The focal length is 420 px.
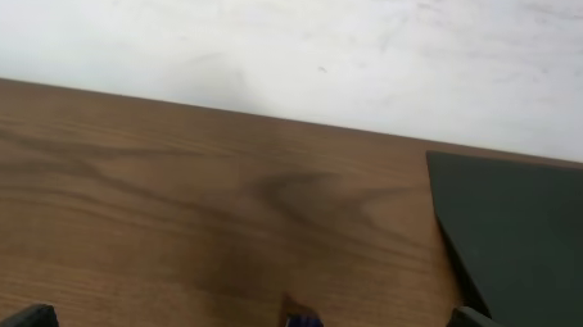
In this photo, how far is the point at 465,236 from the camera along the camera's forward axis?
40.6 centimetres

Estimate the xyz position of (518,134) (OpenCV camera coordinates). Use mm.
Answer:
(259, -33, 510)

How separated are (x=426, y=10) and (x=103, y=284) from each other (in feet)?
1.251

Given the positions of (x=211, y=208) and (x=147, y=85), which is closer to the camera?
(x=211, y=208)

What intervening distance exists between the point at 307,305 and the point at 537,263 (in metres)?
0.217

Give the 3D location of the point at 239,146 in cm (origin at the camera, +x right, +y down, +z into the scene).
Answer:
(-5.6, -1.8, 44.4)

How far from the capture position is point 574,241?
420 millimetres

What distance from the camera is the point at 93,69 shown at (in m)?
0.480

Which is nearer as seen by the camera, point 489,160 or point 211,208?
point 211,208

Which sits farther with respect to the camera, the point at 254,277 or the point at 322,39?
the point at 322,39

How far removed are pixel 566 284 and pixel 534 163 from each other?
140 millimetres

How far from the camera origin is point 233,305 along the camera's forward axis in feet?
1.119

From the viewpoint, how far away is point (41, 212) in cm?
36.8

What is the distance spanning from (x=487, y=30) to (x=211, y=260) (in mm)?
336

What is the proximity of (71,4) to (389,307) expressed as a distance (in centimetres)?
43.2

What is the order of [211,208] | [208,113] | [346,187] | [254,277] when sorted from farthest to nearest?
[208,113] → [346,187] → [211,208] → [254,277]

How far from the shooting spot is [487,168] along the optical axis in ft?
1.524

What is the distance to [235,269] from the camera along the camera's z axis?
0.360 meters

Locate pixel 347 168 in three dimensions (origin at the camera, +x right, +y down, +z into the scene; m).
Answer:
(0.057, 0.006, 0.443)

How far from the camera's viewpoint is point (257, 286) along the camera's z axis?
35.4 centimetres

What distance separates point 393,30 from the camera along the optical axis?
1.387 ft

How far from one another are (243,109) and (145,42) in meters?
0.135

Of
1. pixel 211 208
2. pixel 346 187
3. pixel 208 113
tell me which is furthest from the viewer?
pixel 208 113
